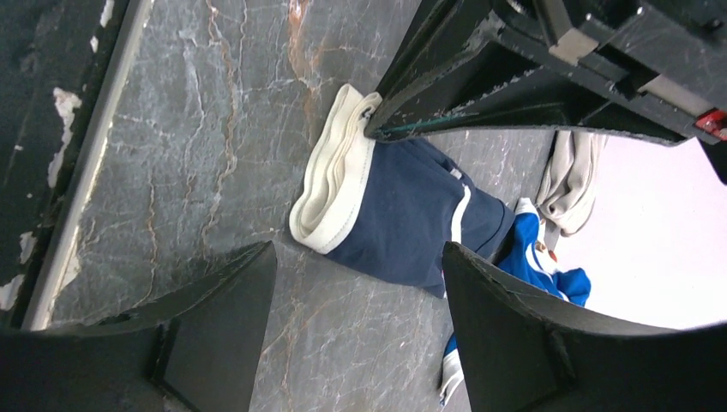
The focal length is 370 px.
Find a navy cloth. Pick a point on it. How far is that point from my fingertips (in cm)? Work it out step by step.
Where the fingertips would meet: at (357, 249), depth ≈ 15.0 cm
Navy cloth: at (392, 245), depth ≈ 19.0 cm
Ahead = object depth − fingertip depth = 19.0 − 15.0 = 4.0 cm
Right of the fingertips ≈ 1.7 cm
Down from the fingertips ≈ 0.3 cm
Straight-line distance = √(ahead² + right² + down²) = √(4.0² + 1.7² + 0.3²) = 4.4 cm
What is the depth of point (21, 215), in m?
0.090
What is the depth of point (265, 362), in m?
0.171
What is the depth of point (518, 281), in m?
0.101
